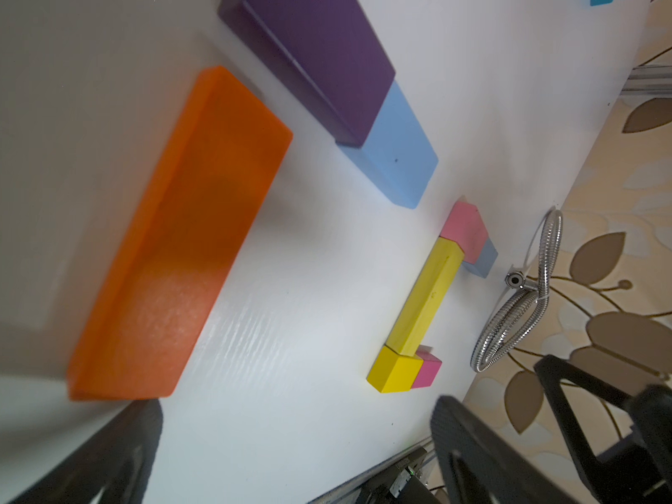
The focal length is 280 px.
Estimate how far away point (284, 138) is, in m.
0.086
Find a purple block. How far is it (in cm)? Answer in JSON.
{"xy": [313, 56], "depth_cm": 8.2}
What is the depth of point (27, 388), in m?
0.077
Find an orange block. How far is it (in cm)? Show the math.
Location: (177, 236)
Endpoints: (109, 400), (251, 93)
Size in pixels = sqrt((251 - 109)^2 + (400 - 93)^2) = 338 px
True size: about 8.9 cm
Distance from the camera = focal length * true size / size in pixels = 280 * 8.9 / 338 = 7.4 cm
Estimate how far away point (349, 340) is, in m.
0.182
